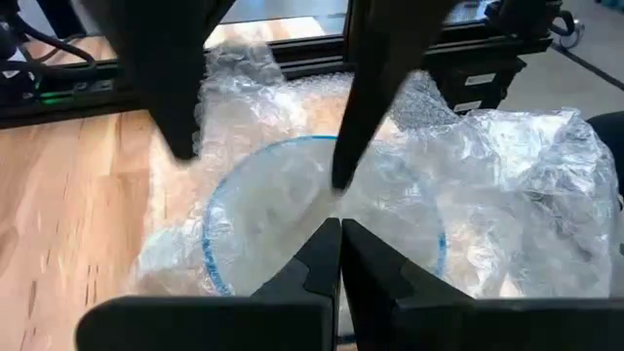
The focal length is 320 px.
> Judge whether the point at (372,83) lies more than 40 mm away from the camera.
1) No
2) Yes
2) Yes
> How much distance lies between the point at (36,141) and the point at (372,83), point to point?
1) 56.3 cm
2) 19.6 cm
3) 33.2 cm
3) 33.2 cm
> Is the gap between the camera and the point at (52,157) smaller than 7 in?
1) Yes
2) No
2) No
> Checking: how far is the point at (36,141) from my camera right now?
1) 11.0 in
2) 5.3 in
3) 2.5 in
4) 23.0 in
1) 11.0 in
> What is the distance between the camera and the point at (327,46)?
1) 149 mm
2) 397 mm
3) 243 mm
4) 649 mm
2) 397 mm
